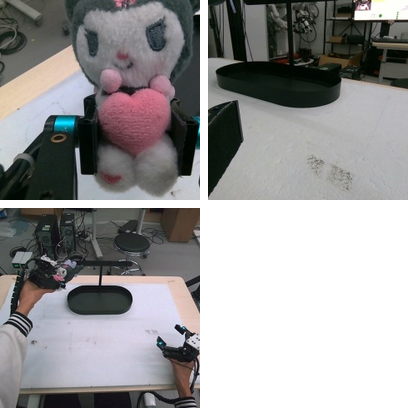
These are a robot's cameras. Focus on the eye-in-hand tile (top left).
the spot at (x=62, y=124) vs the spot at (x=146, y=138) depth delta (centimetres) = 2.3
distance camera to the spot at (x=132, y=173) (centimetres) = 6.6
the plush toy at (x=132, y=88) depth (from camera) (centimetres) = 6.7
deeper of the spot at (x=196, y=15) and the spot at (x=64, y=147) = spot at (x=196, y=15)
camera depth of the spot at (x=88, y=88) (centimetres) = 31.7
